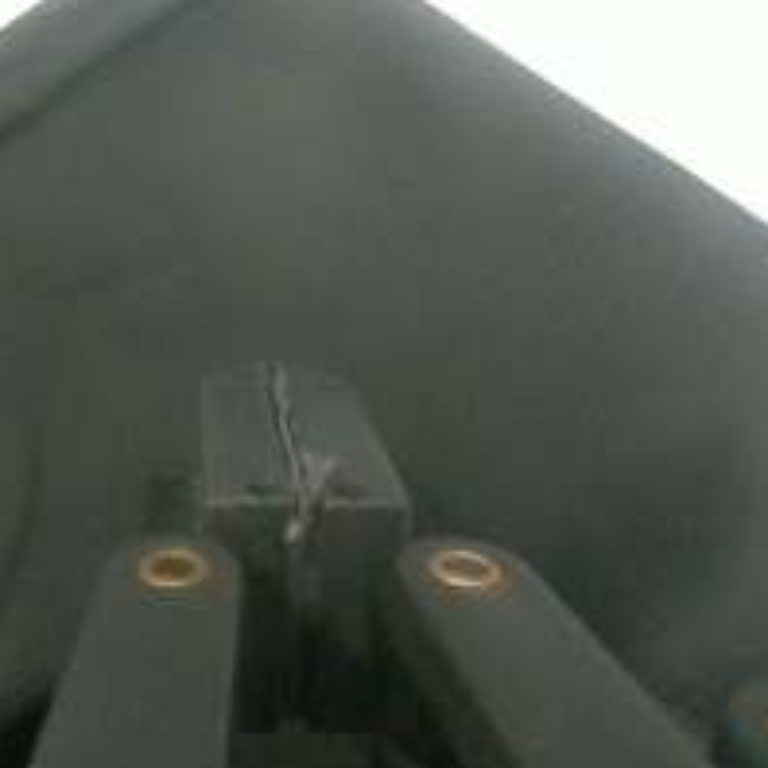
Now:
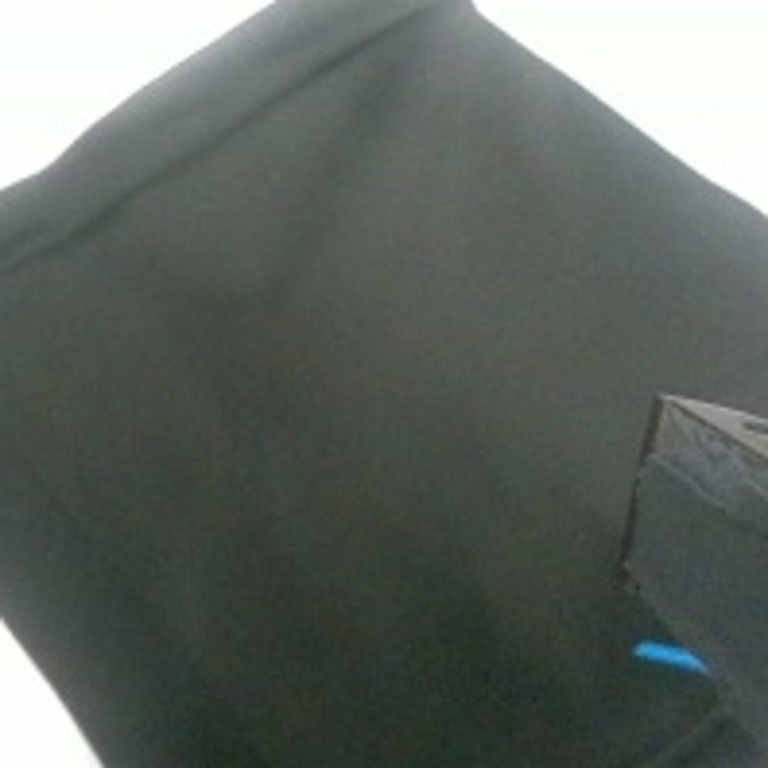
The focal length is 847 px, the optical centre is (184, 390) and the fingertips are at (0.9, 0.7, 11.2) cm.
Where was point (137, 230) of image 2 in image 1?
out of view
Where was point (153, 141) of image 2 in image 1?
out of view
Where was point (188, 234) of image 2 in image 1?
out of view
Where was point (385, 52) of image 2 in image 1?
out of view
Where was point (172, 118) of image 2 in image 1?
out of view
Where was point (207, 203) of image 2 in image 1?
[18, 179]
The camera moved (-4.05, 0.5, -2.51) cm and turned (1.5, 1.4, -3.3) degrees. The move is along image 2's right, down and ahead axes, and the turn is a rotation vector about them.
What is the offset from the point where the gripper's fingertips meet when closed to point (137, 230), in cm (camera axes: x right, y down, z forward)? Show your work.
In image 1: out of view, so can't triangulate
Depth by eye ≈ 21.7 cm
Right of the camera = (x - centre x) * depth / focal length = (137 - 184) * 21.7 / 847 = -1.2 cm
Down from the camera = (y - centre y) * depth / focal length = (230 - 390) * 21.7 / 847 = -4.1 cm
Offset = (right, down, depth) - fingertips = (-1.2, -4.1, 21.7) - (0.9, 0.7, 11.2) = (-2.1, -4.8, 10.5) cm
Would the fingertips close on that exact spot? no
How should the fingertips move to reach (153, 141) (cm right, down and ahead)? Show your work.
In image 1: out of view, so can't triangulate
Depth by eye ≈ 22.6 cm
Right of the camera = (x - centre x) * depth / focal length = (153 - 184) * 22.6 / 847 = -0.8 cm
Down from the camera = (y - centre y) * depth / focal length = (141 - 390) * 22.6 / 847 = -6.6 cm
Offset = (right, down, depth) - fingertips = (-0.8, -6.6, 22.6) - (0.9, 0.7, 11.2) = (-1.7, -7.3, 11.4) cm
Would the fingertips close on that exact spot? no
